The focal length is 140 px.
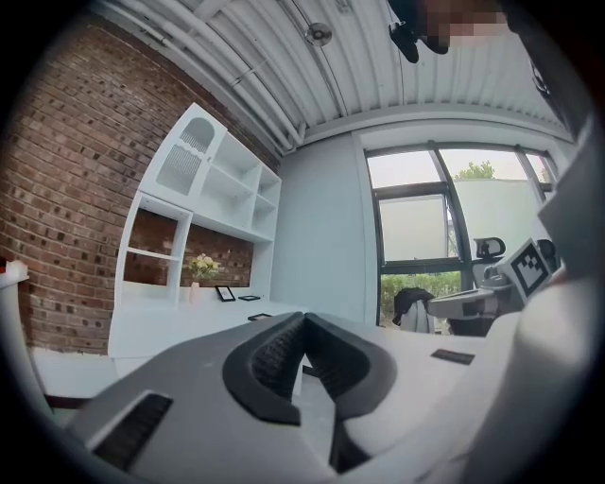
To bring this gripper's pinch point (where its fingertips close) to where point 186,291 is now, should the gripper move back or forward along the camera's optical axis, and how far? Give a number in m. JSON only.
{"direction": "forward", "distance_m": 0.615}

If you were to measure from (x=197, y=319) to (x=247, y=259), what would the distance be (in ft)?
2.856

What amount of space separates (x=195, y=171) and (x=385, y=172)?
190.5 cm

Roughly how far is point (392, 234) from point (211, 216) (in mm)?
1610

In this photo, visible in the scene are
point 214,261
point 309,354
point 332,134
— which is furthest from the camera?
point 332,134

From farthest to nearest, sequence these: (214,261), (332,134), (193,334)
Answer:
(332,134)
(214,261)
(193,334)

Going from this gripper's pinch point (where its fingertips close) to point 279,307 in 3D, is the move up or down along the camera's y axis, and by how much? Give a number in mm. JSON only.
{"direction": "down", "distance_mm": 408}

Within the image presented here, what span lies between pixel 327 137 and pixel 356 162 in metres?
0.654

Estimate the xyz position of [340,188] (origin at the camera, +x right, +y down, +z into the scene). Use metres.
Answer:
(0.397, -0.535, 1.379)

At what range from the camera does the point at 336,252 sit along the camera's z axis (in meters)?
1.243

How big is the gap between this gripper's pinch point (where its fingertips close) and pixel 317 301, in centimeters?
121.3

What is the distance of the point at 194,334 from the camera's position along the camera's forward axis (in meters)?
0.354

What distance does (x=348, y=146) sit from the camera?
1470 mm

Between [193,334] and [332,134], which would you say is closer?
[193,334]

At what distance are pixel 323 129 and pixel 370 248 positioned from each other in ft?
5.131

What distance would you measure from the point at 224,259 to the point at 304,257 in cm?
72.8

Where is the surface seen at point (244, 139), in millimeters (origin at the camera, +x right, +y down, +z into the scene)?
(-622, -1101, 1292)

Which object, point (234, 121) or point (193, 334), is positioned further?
point (234, 121)

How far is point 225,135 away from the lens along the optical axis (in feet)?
2.633

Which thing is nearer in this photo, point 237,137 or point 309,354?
point 309,354

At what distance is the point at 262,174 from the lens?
1229 millimetres

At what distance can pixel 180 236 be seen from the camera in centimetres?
62.6

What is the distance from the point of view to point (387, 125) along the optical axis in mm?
1273

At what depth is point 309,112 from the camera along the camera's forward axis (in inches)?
57.79

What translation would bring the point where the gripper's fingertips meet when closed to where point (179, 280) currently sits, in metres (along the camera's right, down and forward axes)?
(-0.593, 0.135, 0.434)

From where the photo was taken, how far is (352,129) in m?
1.436

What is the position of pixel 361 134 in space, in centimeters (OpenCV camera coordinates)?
(72.2, -128.7, 141.6)
